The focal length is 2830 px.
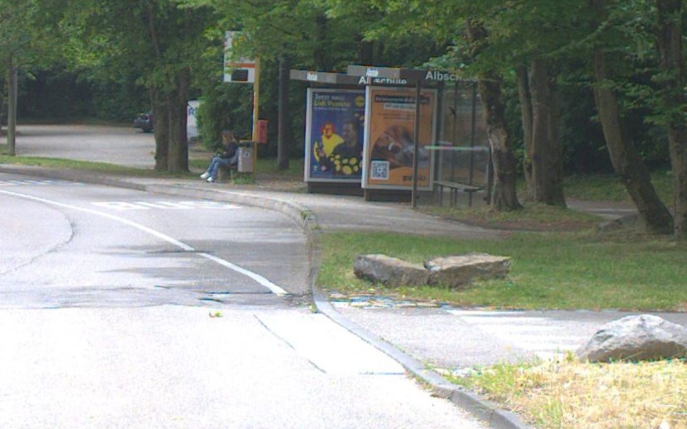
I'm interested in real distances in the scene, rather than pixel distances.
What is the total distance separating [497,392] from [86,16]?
62.8 meters

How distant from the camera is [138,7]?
3067 inches

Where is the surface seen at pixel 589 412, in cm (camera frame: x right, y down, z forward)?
(119, 95, 1381)

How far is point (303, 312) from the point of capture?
23.0m

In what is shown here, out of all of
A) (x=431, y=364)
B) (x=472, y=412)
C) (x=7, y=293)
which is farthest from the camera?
(x=7, y=293)

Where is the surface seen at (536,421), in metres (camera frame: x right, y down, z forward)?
(0.96, 1.02, 14.17)

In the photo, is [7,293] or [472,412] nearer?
[472,412]

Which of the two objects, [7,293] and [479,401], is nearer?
[479,401]

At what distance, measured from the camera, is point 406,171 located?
51979mm

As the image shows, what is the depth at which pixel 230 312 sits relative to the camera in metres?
22.8

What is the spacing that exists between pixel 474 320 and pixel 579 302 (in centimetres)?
229

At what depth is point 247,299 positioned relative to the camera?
24482mm

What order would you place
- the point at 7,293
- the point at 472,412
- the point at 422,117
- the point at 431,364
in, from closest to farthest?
1. the point at 472,412
2. the point at 431,364
3. the point at 7,293
4. the point at 422,117

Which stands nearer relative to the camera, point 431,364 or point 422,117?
point 431,364

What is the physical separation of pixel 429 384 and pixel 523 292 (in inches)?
278

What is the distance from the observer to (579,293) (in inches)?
949

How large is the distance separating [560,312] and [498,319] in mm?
1568

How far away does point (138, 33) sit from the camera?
7597 cm

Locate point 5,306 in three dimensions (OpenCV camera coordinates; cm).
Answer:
(-280, 76, 2341)

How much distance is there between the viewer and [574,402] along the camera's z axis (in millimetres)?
14325

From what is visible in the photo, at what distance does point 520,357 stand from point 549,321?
2929 millimetres

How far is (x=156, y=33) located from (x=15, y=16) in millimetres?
3998

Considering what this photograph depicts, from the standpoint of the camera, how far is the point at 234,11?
70720 mm
